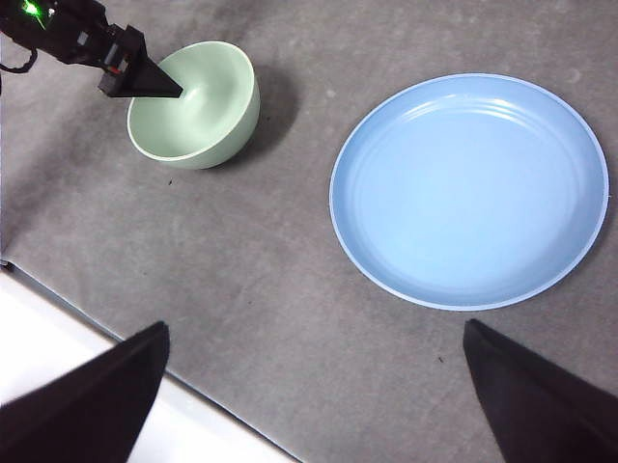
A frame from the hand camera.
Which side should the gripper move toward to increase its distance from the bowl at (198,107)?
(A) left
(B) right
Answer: B
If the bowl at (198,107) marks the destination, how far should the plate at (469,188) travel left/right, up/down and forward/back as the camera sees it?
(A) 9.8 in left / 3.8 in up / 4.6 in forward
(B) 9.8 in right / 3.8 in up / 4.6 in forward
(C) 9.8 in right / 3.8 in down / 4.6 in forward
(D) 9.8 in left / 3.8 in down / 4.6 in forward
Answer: A
